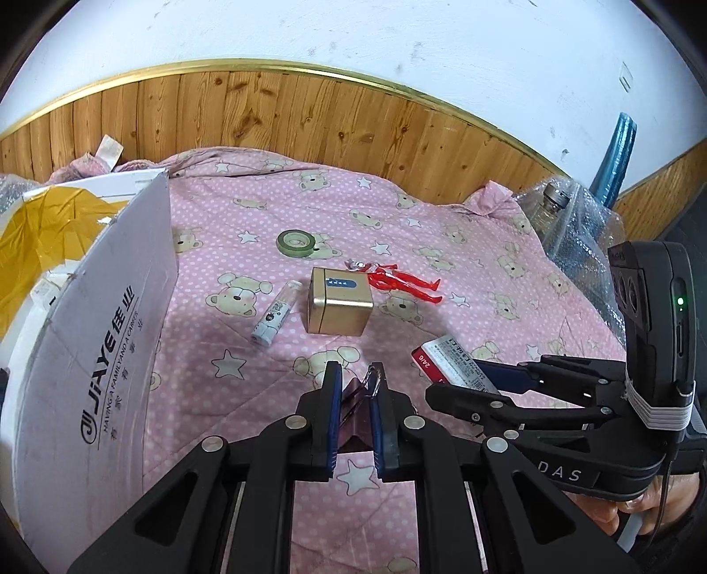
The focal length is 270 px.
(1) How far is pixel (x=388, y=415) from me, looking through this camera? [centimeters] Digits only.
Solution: 8.3
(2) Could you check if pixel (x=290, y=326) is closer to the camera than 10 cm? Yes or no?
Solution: No.
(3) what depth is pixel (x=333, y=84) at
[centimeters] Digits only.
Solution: 35.3
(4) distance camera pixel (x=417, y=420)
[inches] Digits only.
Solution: 3.1
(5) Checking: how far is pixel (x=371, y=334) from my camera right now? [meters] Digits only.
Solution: 0.264
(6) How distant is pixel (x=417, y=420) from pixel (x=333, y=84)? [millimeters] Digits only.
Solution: 490
